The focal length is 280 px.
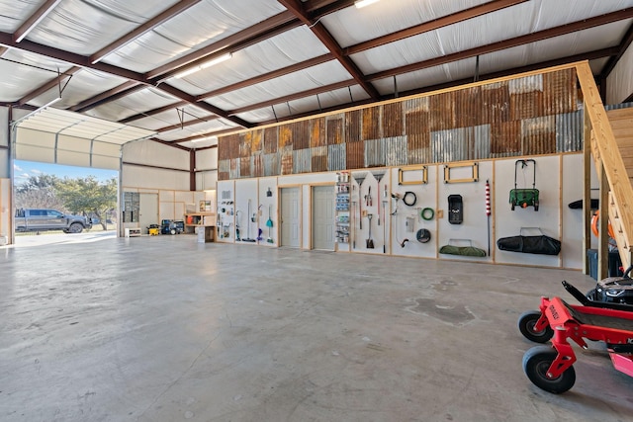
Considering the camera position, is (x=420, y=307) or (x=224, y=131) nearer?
(x=420, y=307)

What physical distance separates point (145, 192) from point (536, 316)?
17.7 meters

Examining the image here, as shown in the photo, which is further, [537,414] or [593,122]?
[593,122]

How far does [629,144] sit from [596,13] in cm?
394

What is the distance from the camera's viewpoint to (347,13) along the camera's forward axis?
6246mm

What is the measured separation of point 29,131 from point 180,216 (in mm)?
7838

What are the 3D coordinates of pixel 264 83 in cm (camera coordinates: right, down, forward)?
(-176, -432, 955)

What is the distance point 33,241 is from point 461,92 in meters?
16.8

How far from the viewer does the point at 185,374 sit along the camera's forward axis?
205 centimetres

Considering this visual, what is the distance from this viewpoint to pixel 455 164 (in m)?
7.19

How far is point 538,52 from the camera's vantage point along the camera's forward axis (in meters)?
7.49

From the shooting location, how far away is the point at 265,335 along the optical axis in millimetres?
2707

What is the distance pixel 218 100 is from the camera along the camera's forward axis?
35.7 ft

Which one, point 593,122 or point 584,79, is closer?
point 593,122

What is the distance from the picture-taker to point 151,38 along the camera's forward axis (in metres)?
6.80

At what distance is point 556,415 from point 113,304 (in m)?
4.50

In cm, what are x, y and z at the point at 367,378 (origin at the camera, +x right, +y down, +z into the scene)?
(36, 119, 200)

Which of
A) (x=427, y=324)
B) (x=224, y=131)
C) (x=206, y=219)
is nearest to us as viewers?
(x=427, y=324)

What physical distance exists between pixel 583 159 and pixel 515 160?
116 centimetres

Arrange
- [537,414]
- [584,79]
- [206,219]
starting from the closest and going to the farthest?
[537,414] → [584,79] → [206,219]

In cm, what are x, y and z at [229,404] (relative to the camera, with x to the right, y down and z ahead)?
(-53, 119, 173)

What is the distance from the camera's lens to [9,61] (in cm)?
773

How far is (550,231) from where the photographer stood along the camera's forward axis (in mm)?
6258
